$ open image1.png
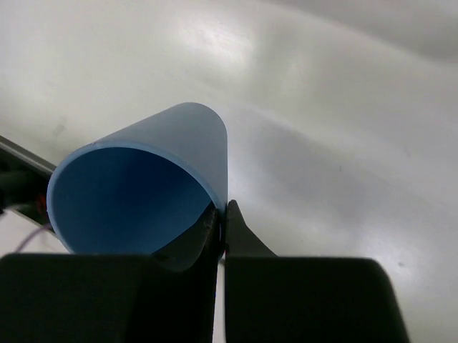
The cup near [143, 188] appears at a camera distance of 19.9 centimeters.
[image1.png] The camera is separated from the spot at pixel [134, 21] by 37.0 centimeters.
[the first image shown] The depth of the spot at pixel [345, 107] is 32.1 centimeters.
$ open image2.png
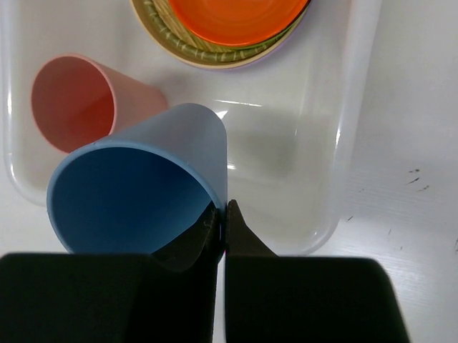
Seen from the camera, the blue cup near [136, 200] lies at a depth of 18.9 centimeters.
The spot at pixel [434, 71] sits 28.8 centimeters from the camera.
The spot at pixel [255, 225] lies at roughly 24.2 centimeters from the camera.
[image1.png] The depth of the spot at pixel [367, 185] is 33.5 centimeters.
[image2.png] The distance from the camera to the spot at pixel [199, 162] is 12.9 centimeters.
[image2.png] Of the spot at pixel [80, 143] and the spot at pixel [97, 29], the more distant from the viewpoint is the spot at pixel [97, 29].
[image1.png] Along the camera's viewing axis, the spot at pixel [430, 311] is 34.9 centimeters out.
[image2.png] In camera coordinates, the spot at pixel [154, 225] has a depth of 18.7 centimeters.
